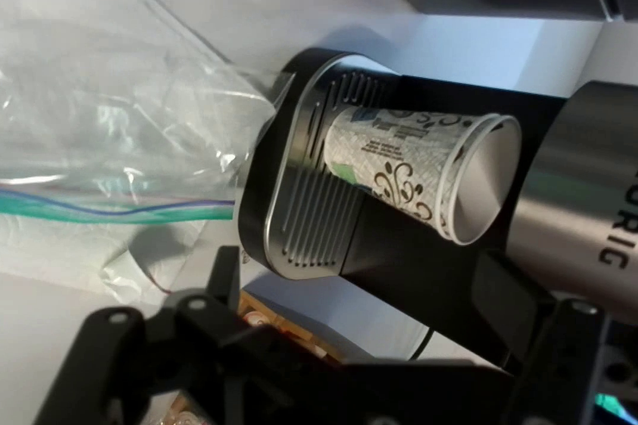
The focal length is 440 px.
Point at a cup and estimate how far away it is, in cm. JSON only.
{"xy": [428, 160], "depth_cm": 28.0}
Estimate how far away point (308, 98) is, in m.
0.327
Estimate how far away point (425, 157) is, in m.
0.282
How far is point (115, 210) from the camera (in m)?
0.286
